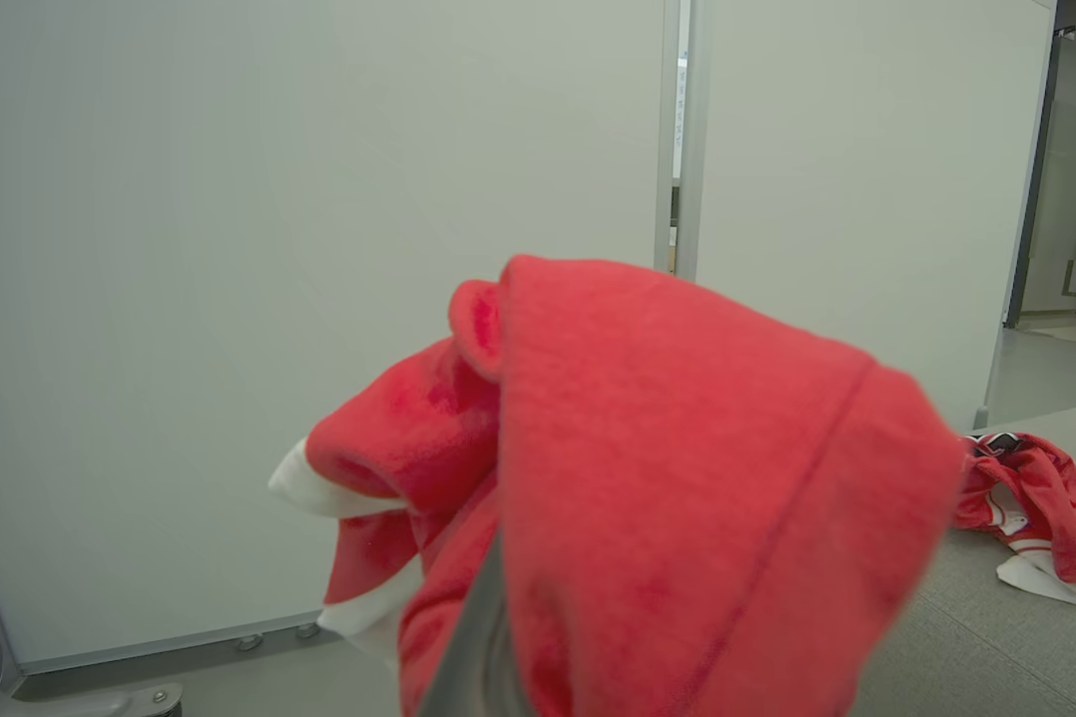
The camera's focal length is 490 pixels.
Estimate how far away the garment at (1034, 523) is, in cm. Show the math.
Actual size ≈ 13.6 cm
Endpoints: (1017, 586), (1055, 447)
Apparent size = √((1055 - 1017)² + (586 - 447)²) = 144 px
Depth = focal length × actual size / apparent size = 490 × 13.6 / 144 = 46.3 cm
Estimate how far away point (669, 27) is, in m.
0.764
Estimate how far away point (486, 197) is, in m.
0.711
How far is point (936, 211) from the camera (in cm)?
107.8
